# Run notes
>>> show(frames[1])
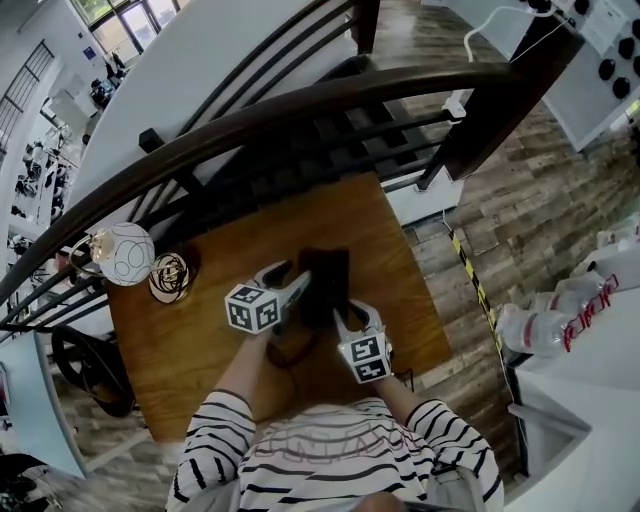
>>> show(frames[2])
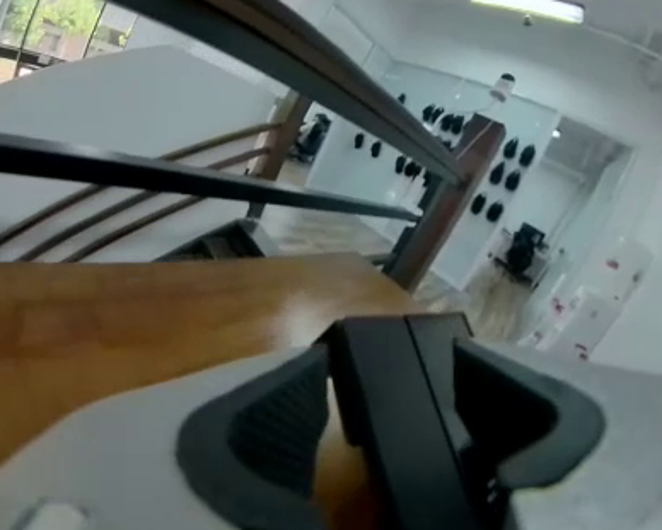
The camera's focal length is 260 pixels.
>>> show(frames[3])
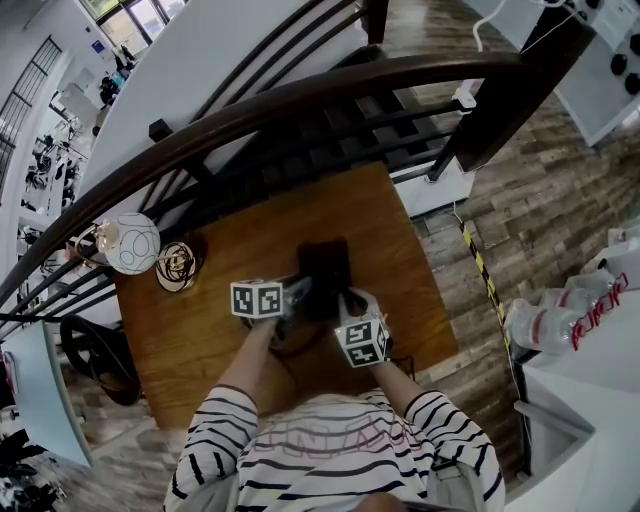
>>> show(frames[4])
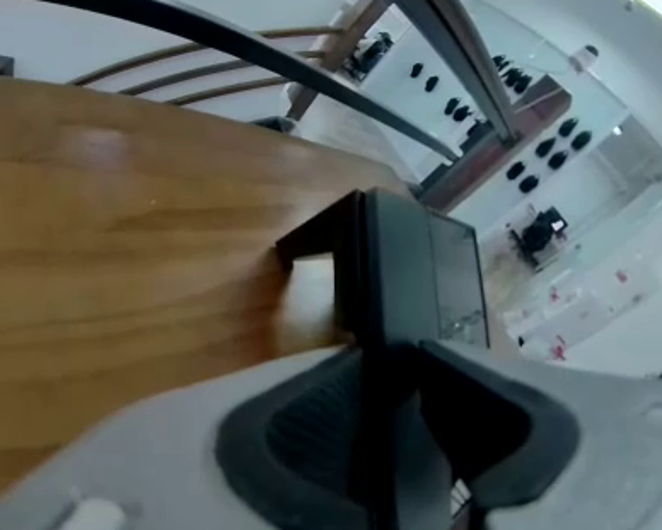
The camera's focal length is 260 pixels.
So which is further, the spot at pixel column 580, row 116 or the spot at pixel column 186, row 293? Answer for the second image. The spot at pixel column 580, row 116.
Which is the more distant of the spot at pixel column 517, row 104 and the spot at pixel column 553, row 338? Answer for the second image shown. The spot at pixel column 517, row 104.
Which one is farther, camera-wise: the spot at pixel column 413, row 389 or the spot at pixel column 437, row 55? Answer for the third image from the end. The spot at pixel column 437, row 55.
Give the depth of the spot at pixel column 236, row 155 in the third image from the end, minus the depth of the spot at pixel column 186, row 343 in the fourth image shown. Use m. 1.62 m.
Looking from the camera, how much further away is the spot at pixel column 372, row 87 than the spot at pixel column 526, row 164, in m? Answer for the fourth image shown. 0.89 m.
